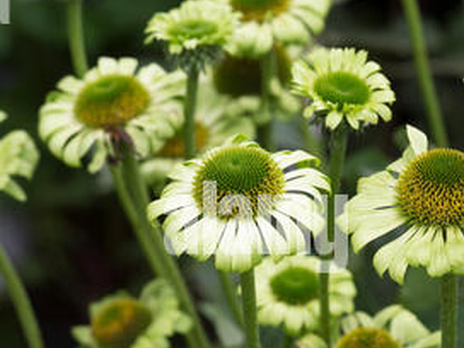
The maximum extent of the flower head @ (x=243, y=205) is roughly 0.062 meters.
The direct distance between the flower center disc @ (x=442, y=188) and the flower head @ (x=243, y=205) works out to 0.069 meters.
